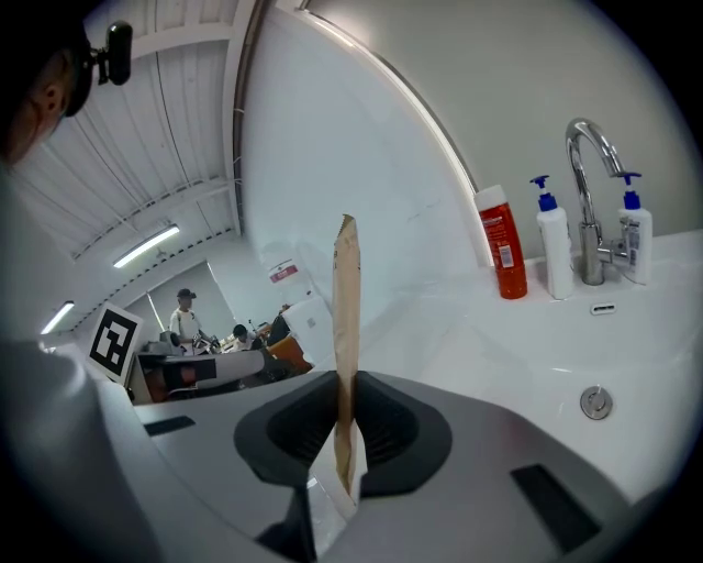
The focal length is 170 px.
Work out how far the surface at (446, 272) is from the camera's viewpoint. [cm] 44.5
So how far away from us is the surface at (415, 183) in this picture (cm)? 39.2
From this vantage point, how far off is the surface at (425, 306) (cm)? 44.1
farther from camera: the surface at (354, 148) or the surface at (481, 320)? surface at (354, 148)
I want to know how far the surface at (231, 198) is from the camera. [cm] 200.9
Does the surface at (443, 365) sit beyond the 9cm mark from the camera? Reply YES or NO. YES
